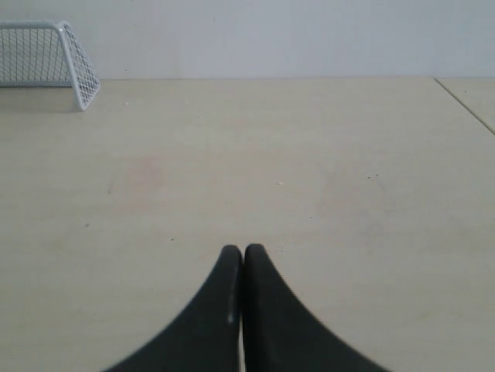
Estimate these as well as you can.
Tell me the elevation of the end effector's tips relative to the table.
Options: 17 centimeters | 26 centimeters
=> 17 centimeters
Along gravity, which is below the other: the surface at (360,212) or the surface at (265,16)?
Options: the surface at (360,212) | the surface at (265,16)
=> the surface at (360,212)
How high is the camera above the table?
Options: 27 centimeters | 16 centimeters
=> 27 centimeters
